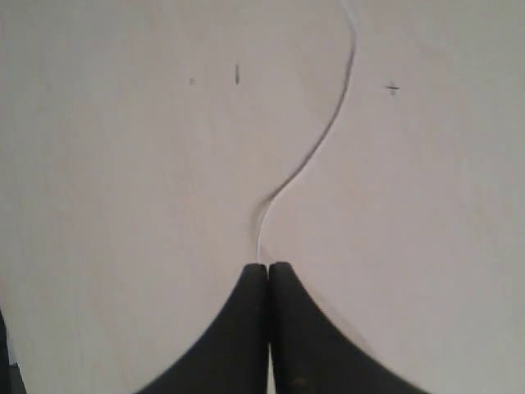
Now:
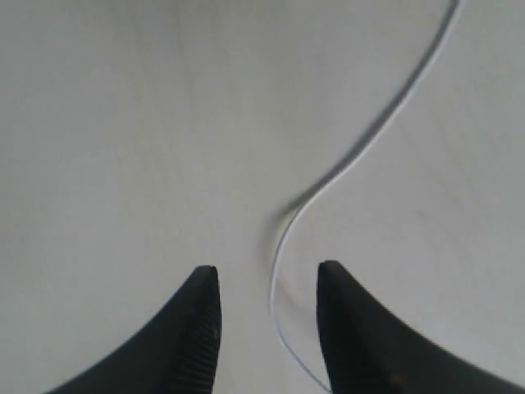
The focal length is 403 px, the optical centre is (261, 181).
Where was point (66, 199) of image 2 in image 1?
[127, 201]
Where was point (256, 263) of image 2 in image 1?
[249, 239]
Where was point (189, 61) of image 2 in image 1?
[216, 121]
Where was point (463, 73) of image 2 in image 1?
[358, 133]
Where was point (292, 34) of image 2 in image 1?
[273, 109]
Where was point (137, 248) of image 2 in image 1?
[173, 232]
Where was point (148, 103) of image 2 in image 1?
[189, 143]
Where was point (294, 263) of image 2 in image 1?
[272, 238]
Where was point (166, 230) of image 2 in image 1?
[194, 220]
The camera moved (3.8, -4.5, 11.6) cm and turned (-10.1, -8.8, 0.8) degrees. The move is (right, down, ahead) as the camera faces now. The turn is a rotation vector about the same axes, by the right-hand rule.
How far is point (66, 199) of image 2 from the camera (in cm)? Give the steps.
Match in image 1: (127, 201)
Lens distortion: small
Corrected for the turn = (127, 201) rotated by (10.1, 8.8, -0.8) degrees = (192, 132)
Parallax in x = 192 − 66 = 126 px
Pixels from centre = 192 − 261 = -69 px
Depth = (focal length × move right − pixels from centre × move ahead) / parallax = (403 × 3.8 − (-69) × 11.6) / 126 = (1531.4 − (-800.4)) / 126 = 2331.8 / 126 = 18.5 cm
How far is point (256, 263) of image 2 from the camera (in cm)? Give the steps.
Match in image 1: (249, 239)
Lens distortion: small
Corrected for the turn = (249, 239) rotated by (10.1, 8.8, -0.8) degrees = (311, 167)
Parallax in y = 167 − 263 = -96 px
Pixels from centre = 167 − 181 = -14 px
Depth = (focal length × move down − pixels from centre × move ahead) / parallax = (403 × (-4.5) − (-14) × 11.6) / (-96) = (-1813.5 − (-162.4)) / (-96) = -1651.1 / (-96) = 17.2 cm
